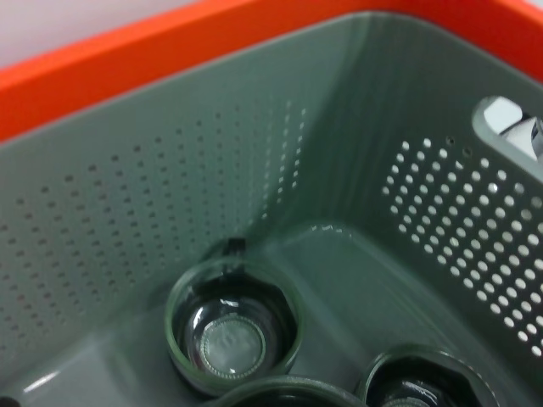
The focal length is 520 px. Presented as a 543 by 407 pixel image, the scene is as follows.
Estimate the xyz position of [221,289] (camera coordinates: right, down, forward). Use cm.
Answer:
(-2.6, 4.9, 30.7)

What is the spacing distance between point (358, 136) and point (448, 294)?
0.383 ft

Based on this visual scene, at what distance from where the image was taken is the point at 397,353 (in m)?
0.278

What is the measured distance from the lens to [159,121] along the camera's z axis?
0.214 m

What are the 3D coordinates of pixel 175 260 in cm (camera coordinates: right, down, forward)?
(-5.3, 3.2, 30.3)

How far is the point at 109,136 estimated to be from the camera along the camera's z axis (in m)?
0.203

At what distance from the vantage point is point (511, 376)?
1.000 feet

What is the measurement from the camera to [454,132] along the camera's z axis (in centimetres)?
26.0

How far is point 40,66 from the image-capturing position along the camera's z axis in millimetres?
168

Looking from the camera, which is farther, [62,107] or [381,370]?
[381,370]

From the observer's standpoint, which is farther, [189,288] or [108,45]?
[189,288]

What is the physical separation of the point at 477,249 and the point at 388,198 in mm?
60

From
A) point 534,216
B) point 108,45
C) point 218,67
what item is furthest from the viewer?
point 534,216

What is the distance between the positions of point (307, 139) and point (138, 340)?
0.153 metres

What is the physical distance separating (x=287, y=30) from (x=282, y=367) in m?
0.167

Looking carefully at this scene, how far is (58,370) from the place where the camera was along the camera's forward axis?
0.960 feet

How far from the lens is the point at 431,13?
0.761 ft

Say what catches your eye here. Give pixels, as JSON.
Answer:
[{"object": "glass teacup", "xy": [230, 329]}]
